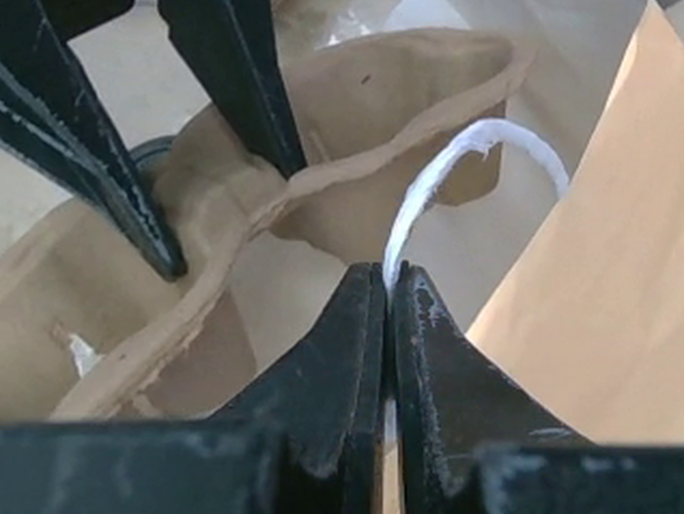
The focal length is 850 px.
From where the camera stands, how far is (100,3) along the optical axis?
241mm

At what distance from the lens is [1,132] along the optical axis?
236 millimetres

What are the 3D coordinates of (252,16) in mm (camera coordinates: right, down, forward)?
(-23, -63, 217)

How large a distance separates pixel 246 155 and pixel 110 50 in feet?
1.200

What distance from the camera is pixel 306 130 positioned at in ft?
0.892

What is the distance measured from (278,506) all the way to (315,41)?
20.68 inches

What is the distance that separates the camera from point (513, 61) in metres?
0.237

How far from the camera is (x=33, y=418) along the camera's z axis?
255 millimetres

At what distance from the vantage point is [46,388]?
256mm

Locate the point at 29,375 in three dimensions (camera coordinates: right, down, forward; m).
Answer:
(-0.090, 0.034, 0.254)

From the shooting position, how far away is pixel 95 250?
25.6cm

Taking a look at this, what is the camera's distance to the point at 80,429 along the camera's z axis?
0.118 ft

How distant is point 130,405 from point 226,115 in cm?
9.7

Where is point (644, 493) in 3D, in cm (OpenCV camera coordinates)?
(1.2, 0.9, 3.2)

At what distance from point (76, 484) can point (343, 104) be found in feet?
0.808

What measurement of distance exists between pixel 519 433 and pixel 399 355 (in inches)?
2.75

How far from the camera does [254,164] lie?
23.9 centimetres

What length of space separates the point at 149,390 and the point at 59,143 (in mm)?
69
